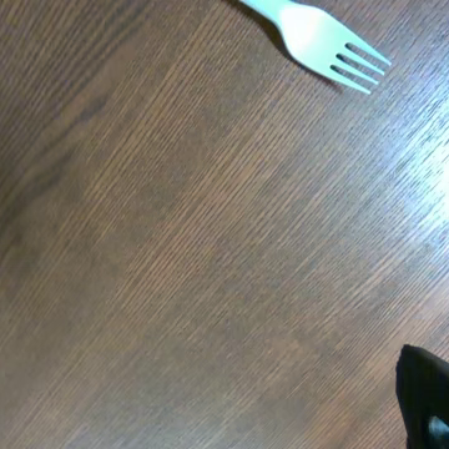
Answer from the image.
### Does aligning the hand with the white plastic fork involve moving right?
yep

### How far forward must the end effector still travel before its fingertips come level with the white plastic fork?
6.1 inches

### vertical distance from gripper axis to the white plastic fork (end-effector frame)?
2.8 inches up

